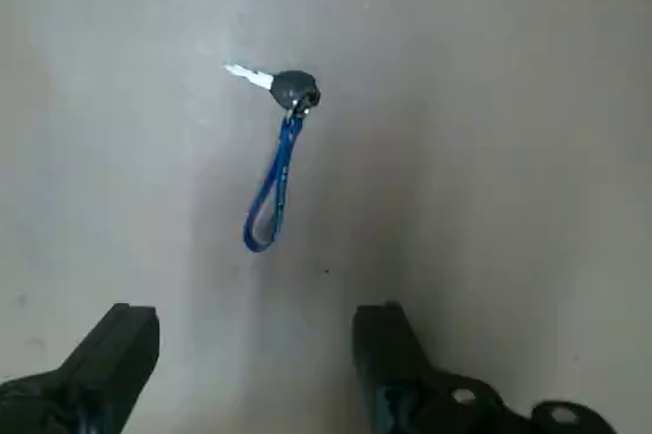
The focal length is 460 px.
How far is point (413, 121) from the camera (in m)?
0.321
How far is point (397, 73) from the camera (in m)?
0.316
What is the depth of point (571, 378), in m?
0.353
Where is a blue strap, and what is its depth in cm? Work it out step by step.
Location: (292, 124)
Opposite edges: (254, 251), (299, 114)
Span in pixels = √((299 − 254)² + (251 − 114)²) = 144 px
True span ≈ 10.4 cm
Depth = focal length × true span ÷ span in pixels = 460 × 10.4 ÷ 144 = 33.2 cm
